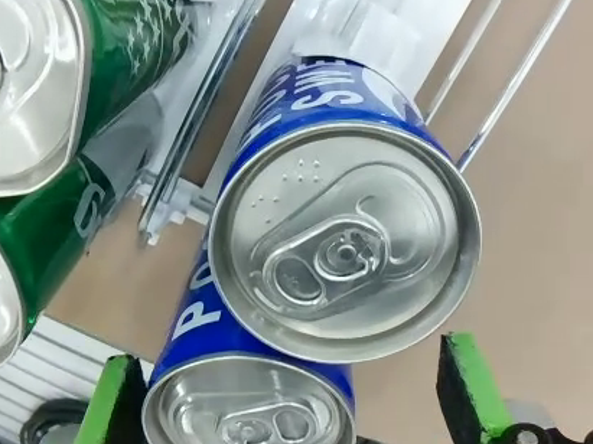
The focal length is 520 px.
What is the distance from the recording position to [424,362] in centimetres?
28.9

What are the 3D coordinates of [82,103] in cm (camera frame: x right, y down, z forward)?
(-3.8, -2.1, 8.5)

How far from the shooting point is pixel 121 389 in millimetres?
120

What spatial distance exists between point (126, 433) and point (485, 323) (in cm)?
21.8

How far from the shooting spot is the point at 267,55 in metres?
0.21

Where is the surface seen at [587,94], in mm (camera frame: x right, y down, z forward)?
(139, -61, 219)

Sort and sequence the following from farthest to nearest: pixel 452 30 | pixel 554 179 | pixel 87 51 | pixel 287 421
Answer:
pixel 554 179 → pixel 452 30 → pixel 287 421 → pixel 87 51

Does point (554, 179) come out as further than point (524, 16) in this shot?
Yes

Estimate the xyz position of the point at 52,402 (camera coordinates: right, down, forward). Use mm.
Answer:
(-263, 193, 499)

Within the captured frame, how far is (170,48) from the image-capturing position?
14.2 centimetres

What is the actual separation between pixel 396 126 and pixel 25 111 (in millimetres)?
66

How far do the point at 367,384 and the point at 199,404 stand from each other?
0.20 meters

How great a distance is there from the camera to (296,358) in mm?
108

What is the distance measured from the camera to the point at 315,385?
0.11 metres

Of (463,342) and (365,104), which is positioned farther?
(463,342)

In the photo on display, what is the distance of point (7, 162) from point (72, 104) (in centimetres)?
1.8

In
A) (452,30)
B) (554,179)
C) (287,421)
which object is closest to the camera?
(287,421)

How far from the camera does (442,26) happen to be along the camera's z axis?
204 millimetres

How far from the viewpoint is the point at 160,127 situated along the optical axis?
0.22 metres

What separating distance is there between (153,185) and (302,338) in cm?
15.3

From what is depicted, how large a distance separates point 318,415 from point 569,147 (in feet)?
0.63

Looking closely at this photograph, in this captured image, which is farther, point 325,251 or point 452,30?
point 452,30

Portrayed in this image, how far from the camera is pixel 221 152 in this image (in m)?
0.23
